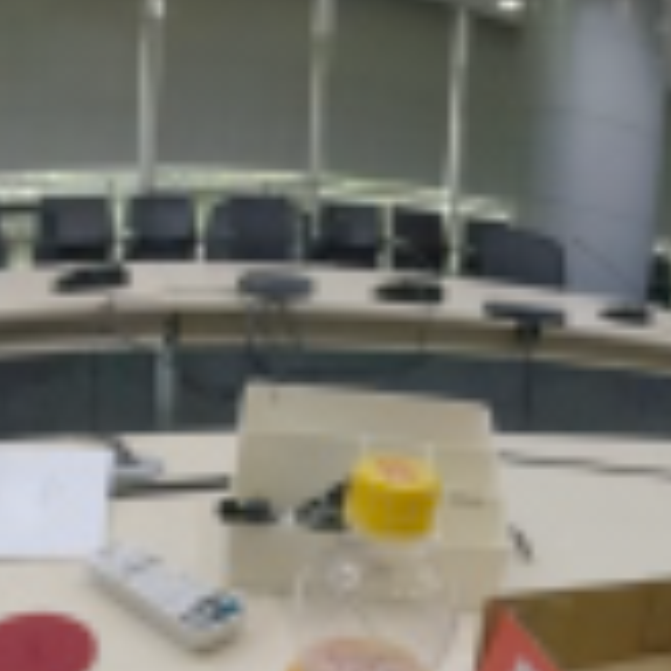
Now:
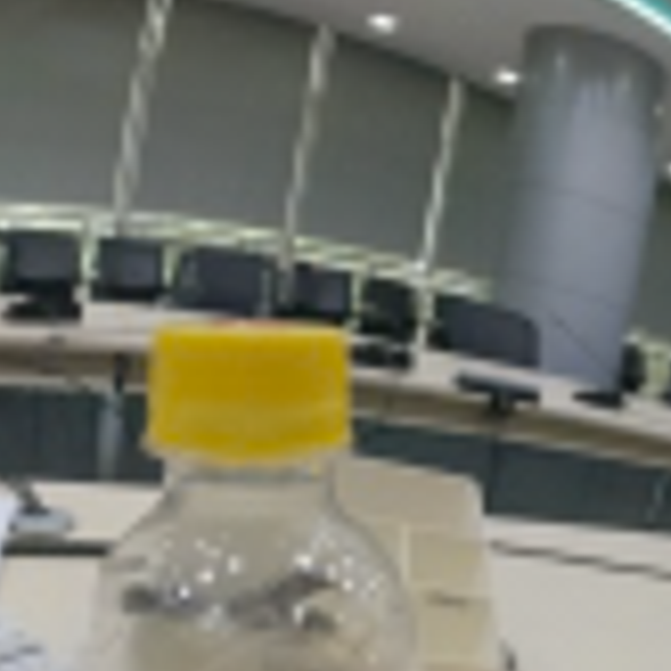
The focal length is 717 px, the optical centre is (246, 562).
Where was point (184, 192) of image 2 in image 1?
[205, 143]
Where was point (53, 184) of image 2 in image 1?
[75, 149]
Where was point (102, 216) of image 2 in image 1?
[127, 175]
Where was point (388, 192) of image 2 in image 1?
[406, 124]
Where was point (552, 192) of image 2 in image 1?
[565, 115]
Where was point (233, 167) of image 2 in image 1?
[250, 115]
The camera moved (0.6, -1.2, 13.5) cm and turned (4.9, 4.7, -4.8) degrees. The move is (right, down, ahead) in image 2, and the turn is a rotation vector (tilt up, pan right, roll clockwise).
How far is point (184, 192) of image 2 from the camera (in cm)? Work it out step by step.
Same point in image 1: (205, 143)
Lens distortion: too large to triangulate
Depth by eye ≈ 489.7 cm
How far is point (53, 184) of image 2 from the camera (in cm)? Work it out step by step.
Same point in image 1: (75, 149)
Lens distortion: too large to triangulate
Depth by eye ≈ 448.3 cm
